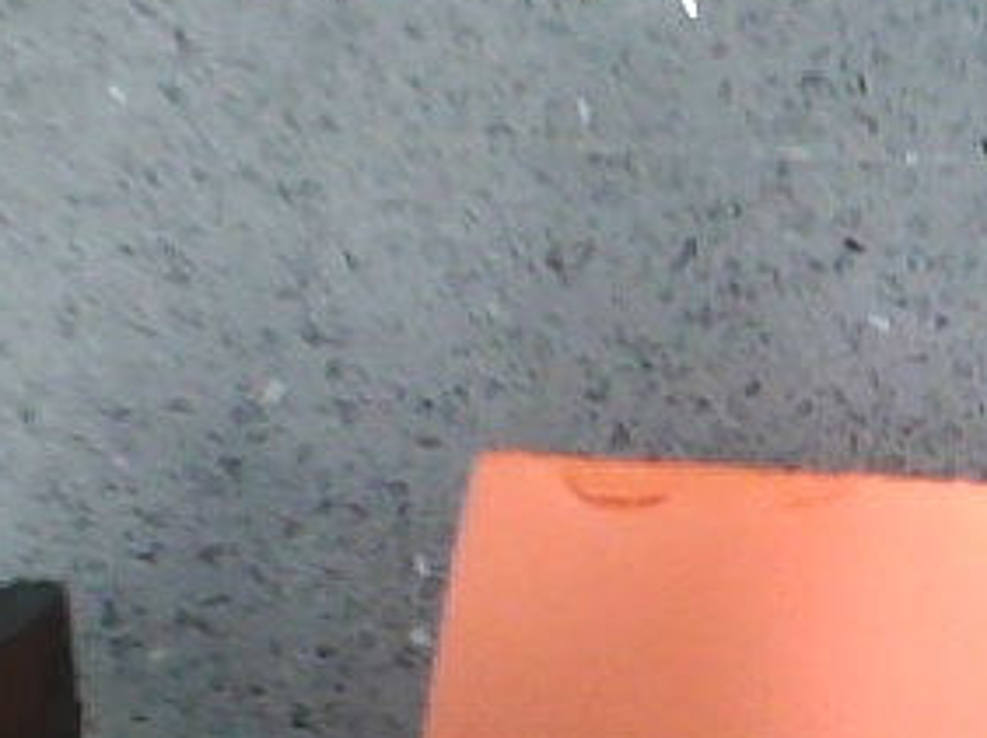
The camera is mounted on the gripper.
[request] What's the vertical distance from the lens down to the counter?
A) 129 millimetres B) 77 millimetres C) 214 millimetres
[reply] C
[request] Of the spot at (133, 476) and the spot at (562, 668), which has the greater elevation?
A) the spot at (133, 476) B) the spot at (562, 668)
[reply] B
